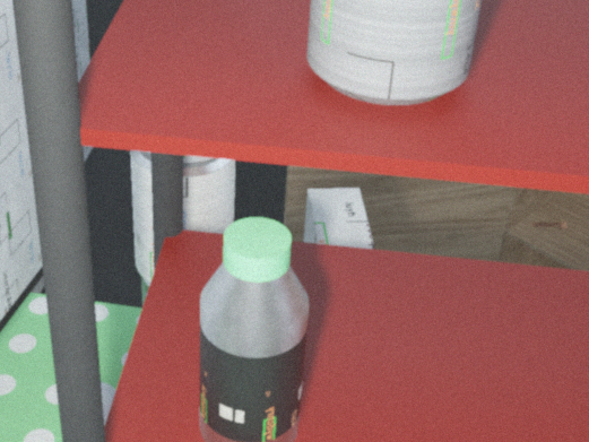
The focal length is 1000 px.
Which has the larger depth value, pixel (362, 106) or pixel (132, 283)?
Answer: pixel (132, 283)
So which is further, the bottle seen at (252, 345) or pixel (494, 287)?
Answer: pixel (494, 287)
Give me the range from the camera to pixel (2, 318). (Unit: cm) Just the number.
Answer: 73.8
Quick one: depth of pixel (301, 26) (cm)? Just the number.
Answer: 43.8
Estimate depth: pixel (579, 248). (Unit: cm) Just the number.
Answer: 185.6
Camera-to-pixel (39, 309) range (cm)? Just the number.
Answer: 87.7
